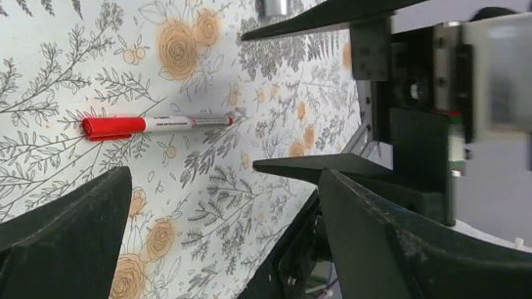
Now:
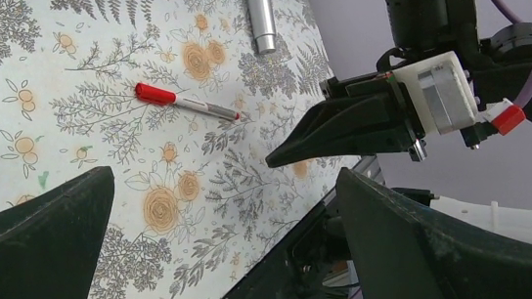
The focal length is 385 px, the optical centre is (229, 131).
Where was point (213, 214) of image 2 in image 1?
[191, 261]
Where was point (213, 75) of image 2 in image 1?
[201, 66]
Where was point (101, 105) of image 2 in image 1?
[24, 168]
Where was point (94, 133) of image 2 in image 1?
hidden
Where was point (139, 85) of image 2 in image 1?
[87, 120]
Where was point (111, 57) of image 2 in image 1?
[40, 79]
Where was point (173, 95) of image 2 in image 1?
[141, 121]
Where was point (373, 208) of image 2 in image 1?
on the gripper
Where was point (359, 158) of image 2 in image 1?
[359, 125]
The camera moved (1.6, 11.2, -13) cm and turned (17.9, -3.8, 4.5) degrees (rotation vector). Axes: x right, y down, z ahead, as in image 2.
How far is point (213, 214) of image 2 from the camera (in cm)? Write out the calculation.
Match in image 1: (191, 261)
Lens distortion: small
Corrected for the turn = (191, 261) rotated by (-17.9, 3.8, -4.5) degrees = (230, 418)
Disparity in y = 418 − 214 = 204 px
Pixels from centre = 418 − 131 = 287 px
Depth = (focal length × move down − pixels from centre × move ahead) ÷ disparity = (385 × 11.2 − 287 × (-13)) ÷ 204 = (4312 − (-3731)) ÷ 204 = 8043 ÷ 204 = 39.4 cm
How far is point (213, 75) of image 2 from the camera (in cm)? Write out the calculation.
Match in image 1: (201, 66)
Lens distortion: small
Corrected for the turn = (201, 66) rotated by (-17.9, 3.8, -4.5) degrees = (227, 189)
Disparity in y = 189 − 75 = 114 px
Pixels from centre = 189 − 131 = 58 px
Depth = (focal length × move down − pixels from centre × move ahead) ÷ disparity = (385 × 11.2 − 58 × (-13)) ÷ 114 = (4312 − (-754)) ÷ 114 = 5066 ÷ 114 = 44.4 cm
